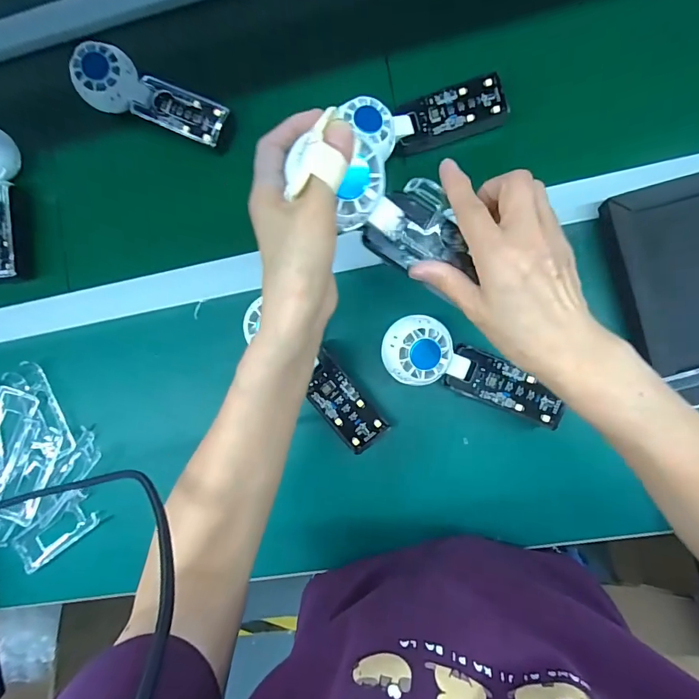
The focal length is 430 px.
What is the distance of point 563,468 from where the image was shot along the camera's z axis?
0.411 meters

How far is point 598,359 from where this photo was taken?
24.3 centimetres

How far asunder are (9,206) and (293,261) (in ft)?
1.411

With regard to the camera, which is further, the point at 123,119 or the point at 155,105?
the point at 123,119

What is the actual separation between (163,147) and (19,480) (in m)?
0.462

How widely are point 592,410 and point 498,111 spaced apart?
31.2 centimetres

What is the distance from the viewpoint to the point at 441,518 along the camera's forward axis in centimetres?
43.3

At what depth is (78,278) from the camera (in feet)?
1.692

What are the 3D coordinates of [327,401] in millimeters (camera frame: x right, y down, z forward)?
(-21, 50, 408)

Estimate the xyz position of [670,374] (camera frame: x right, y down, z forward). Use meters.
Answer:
(0.277, 0.022, 0.370)

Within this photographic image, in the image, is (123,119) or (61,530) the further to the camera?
(123,119)

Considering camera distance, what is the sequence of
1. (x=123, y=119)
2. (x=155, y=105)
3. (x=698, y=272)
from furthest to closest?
(x=123, y=119) → (x=155, y=105) → (x=698, y=272)

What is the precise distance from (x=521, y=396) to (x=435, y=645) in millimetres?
245

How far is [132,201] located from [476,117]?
1.476ft

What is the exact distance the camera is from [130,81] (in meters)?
0.450

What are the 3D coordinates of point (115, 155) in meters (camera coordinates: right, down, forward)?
(-0.306, -0.253, 0.560)

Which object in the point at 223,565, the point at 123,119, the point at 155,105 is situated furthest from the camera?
the point at 123,119

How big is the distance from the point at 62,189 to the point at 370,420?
452mm

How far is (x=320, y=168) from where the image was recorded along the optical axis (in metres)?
0.229

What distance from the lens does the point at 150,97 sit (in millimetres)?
448

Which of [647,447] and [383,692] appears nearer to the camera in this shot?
[383,692]

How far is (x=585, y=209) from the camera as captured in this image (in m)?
0.423

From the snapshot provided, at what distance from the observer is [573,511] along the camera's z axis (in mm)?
403
